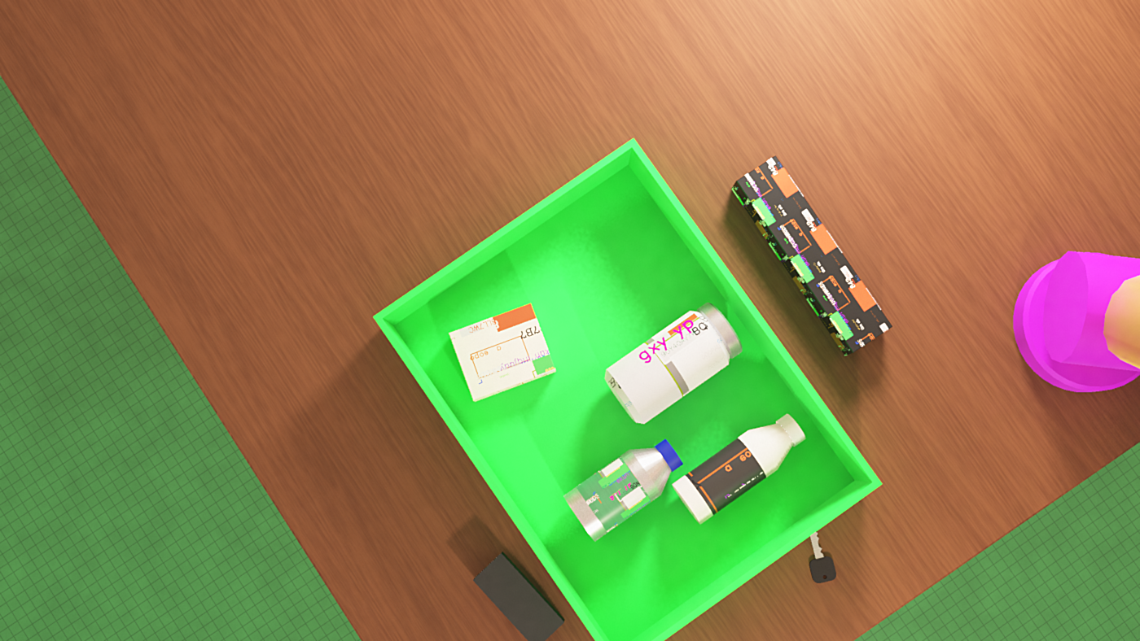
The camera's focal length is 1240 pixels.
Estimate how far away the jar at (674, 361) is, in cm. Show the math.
Real size ≈ 12.7 cm
Edges: (619, 400), (728, 324)
Size in the image = √((728 - 619)² + (400 - 324)²) = 133 px
Depth = focal length × real size / size in the image = 1240 × 12.7 / 133 = 118.4 cm
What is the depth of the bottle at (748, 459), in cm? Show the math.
Real size ≈ 13.2 cm
Edges: (685, 504), (797, 425)
Size in the image = √((797 - 685)² + (504 - 425)²) = 137 px
Depth = focal length × real size / size in the image = 1240 × 13.2 / 137 = 119.5 cm
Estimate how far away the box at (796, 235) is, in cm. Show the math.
Real size ≈ 20.2 cm
Edges: (752, 170), (869, 342)
Size in the image = √((869 - 752)² + (342 - 170)²) = 208 px
Depth = focal length × real size / size in the image = 1240 × 20.2 / 208 = 120.4 cm
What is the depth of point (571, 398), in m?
1.23
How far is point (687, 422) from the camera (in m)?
1.23
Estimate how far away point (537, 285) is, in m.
1.25
